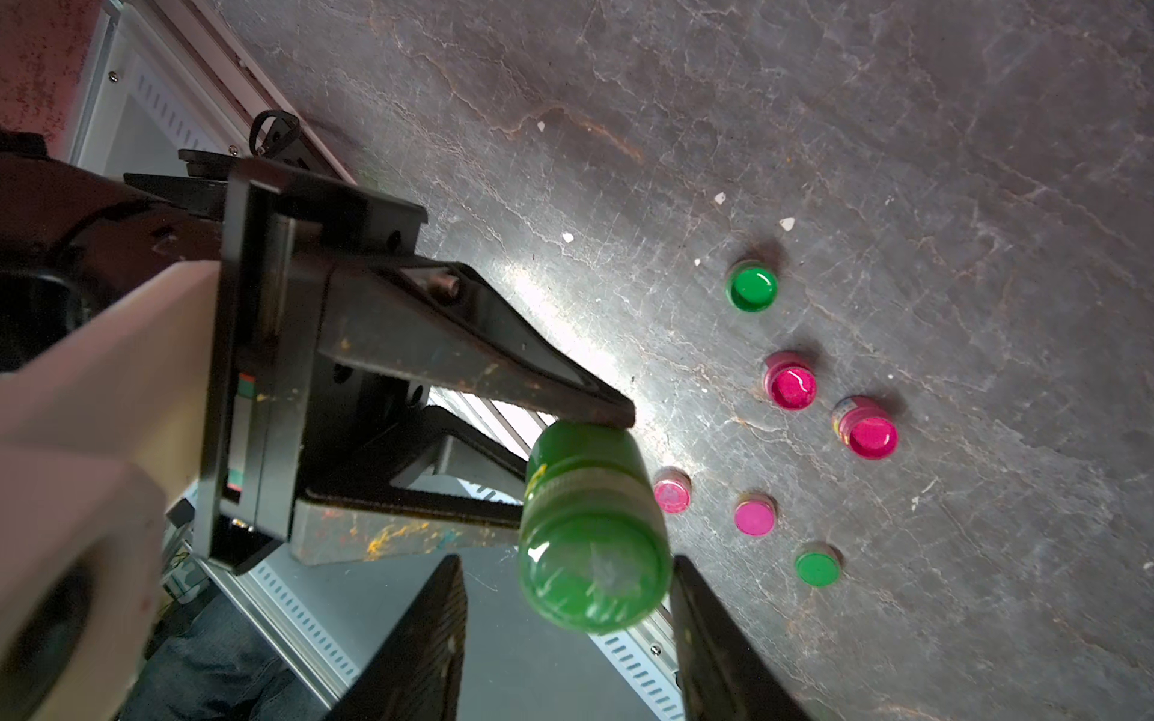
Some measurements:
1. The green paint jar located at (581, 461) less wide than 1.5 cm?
no
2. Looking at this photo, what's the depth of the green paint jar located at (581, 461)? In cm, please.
9.5
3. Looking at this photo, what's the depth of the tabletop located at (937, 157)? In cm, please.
25.1
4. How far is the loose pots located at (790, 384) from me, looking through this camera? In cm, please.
28.4
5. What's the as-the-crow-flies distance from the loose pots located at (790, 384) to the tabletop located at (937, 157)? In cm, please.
15.6
